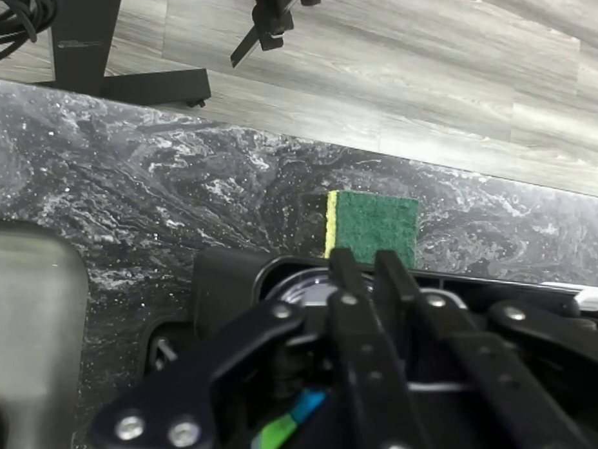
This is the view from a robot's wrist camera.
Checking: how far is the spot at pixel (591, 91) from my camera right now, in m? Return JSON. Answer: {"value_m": 2.035}
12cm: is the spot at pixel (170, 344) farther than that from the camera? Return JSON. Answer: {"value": true}
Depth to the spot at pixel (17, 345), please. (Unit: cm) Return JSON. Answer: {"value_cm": 40.4}
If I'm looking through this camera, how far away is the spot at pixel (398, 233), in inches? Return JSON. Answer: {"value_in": 15.5}
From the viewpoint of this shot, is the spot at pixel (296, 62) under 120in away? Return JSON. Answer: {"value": true}
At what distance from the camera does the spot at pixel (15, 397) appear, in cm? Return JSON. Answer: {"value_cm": 40.4}
